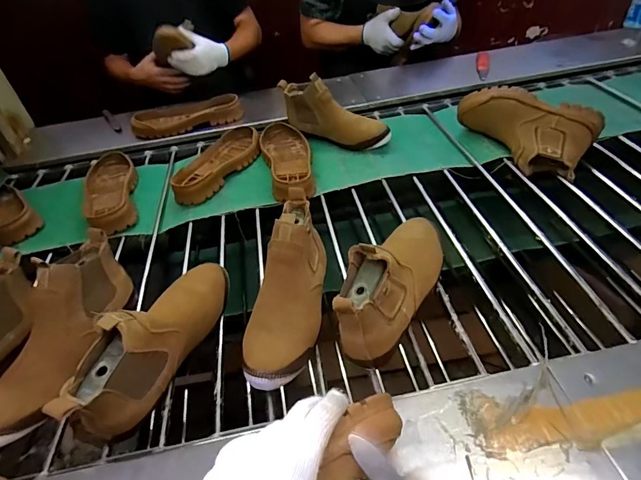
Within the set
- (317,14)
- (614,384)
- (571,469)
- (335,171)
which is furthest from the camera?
(317,14)

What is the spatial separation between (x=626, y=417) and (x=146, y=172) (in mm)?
1026

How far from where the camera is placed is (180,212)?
0.87 metres

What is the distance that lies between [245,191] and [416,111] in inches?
20.74

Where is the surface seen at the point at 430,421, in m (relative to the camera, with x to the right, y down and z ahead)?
(0.125, 0.206, 0.452)

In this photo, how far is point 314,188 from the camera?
86.5cm

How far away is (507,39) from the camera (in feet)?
8.09

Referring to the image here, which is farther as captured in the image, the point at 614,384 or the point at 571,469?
the point at 614,384

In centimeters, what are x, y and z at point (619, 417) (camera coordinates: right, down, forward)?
(32.4, 19.3, 43.2)

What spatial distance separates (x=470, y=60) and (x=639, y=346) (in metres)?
1.10

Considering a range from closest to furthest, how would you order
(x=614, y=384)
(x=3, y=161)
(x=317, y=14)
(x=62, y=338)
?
(x=614, y=384), (x=62, y=338), (x=3, y=161), (x=317, y=14)

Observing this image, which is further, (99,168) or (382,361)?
(99,168)

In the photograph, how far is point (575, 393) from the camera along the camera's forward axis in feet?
1.50

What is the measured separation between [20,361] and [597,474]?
698 millimetres

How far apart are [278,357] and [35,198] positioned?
829mm

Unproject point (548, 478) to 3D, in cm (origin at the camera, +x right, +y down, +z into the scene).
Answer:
(22.8, 23.9, 39.8)

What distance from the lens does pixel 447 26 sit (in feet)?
3.98

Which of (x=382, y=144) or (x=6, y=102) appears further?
(x=6, y=102)

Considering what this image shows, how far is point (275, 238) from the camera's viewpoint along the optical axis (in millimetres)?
564

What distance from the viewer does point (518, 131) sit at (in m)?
0.85

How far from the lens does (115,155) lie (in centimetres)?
101.6

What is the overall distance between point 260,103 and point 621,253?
4.043 feet

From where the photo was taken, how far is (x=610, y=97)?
1038mm
